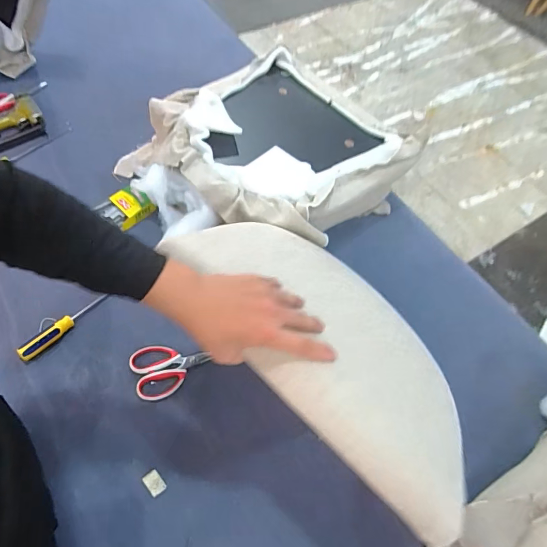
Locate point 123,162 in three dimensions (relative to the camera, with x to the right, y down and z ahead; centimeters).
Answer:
(-37.5, -27.6, 97.0)

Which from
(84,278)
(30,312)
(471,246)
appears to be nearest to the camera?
(84,278)

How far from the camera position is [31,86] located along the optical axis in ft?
3.555

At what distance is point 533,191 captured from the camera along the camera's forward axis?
2.402 meters

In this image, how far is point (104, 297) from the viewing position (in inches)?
30.19

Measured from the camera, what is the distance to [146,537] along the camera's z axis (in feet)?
1.973

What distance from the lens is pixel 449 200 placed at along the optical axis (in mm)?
2272

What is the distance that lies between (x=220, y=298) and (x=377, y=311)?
37.8 centimetres

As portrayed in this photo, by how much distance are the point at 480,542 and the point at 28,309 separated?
83.0 centimetres

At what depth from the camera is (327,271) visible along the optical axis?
732mm

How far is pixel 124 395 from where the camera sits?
0.697 metres

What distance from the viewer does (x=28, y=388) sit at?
2.172 feet

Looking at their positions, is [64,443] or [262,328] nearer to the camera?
[262,328]

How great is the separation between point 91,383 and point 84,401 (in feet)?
0.110

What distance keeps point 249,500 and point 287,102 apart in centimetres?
87.4

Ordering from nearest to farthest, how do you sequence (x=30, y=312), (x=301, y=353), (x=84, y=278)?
(x=84, y=278) < (x=301, y=353) < (x=30, y=312)

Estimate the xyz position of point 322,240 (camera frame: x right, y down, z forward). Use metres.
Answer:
(0.089, -0.065, 0.851)

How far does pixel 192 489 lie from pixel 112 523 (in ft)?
0.438

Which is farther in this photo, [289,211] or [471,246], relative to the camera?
[471,246]

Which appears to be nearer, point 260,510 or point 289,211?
point 260,510

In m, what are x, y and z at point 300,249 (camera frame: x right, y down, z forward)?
(0.041, -0.041, 0.746)

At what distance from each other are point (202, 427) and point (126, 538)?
204 mm

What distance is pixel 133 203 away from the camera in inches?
35.02
